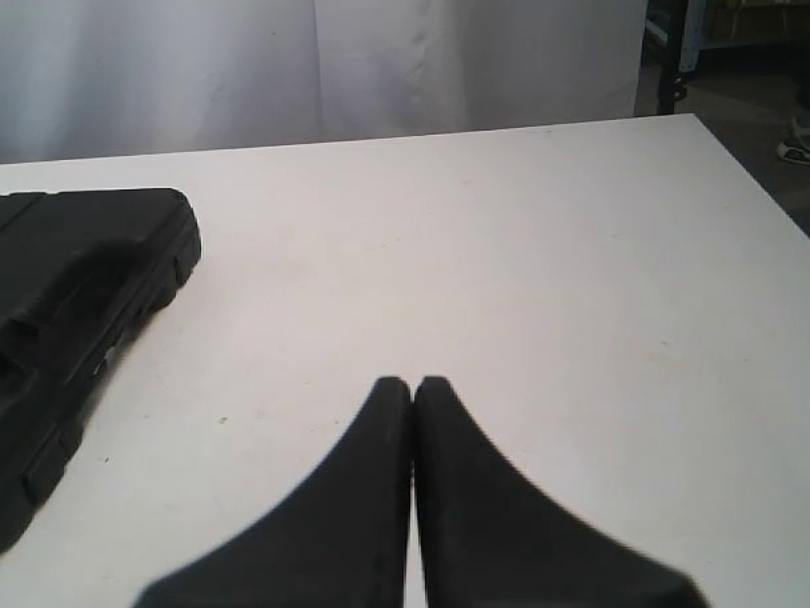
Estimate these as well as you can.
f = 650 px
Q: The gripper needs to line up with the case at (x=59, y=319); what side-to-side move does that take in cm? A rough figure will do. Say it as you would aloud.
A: Twenty centimetres left.
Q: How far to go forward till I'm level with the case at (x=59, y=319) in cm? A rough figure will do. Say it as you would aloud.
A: Twenty-five centimetres.
